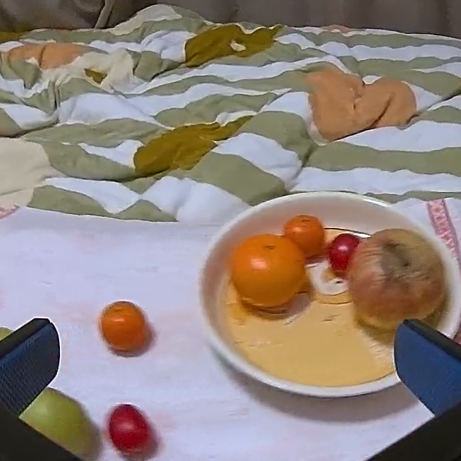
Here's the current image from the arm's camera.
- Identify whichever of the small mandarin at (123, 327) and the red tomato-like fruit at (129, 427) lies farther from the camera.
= small mandarin
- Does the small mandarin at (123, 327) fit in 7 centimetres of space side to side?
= Yep.
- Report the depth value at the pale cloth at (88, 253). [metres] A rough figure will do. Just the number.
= 0.47
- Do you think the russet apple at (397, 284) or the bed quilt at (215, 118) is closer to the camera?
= russet apple
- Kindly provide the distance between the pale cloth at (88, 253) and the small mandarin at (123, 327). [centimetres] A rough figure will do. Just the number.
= 12
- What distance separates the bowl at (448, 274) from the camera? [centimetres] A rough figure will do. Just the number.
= 37
